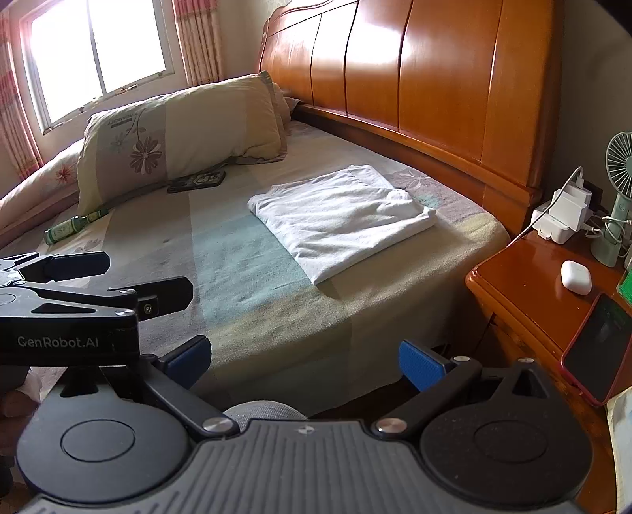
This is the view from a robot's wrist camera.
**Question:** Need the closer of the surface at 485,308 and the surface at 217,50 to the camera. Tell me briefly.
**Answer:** The surface at 485,308.

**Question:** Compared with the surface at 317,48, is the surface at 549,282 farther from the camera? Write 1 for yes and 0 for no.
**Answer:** 0

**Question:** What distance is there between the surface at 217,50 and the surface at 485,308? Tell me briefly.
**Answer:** 2672 mm or so.

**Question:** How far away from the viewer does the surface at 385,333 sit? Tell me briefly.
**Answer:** Looks like 373 mm.

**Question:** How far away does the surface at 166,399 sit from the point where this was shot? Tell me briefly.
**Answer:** Approximately 64 mm.

